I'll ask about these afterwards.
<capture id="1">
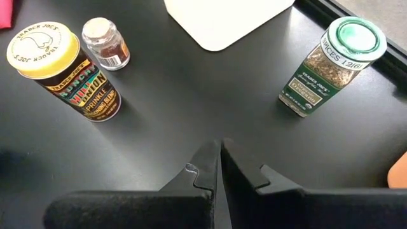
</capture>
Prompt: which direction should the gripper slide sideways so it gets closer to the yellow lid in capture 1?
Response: left

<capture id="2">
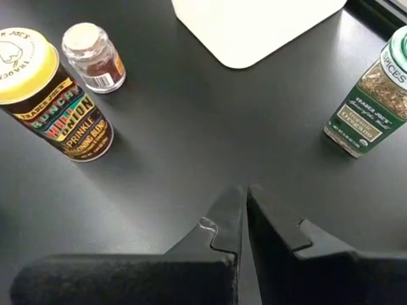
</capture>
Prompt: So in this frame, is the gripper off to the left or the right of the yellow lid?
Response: right

